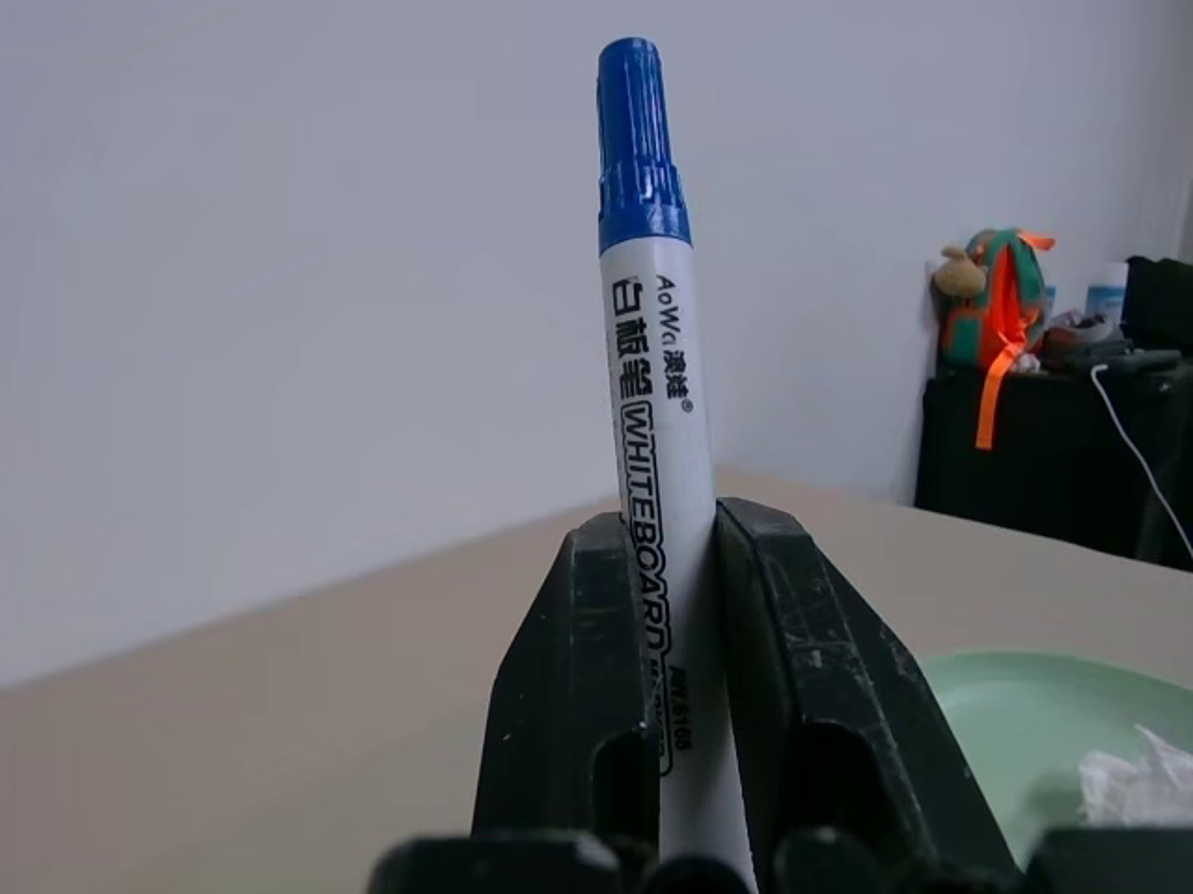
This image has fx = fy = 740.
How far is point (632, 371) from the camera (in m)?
0.098
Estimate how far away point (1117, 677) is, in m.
0.356
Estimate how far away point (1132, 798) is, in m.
0.280
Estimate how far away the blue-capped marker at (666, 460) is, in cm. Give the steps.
Physical span ≈ 1.2 cm
Endpoints: (619, 465), (712, 456)
Span in the image = √((712 − 619)² + (465 − 456)²) = 93 px
Depth = focal length × physical span / span in the image = 740 × 1.2 / 93 = 9.5 cm
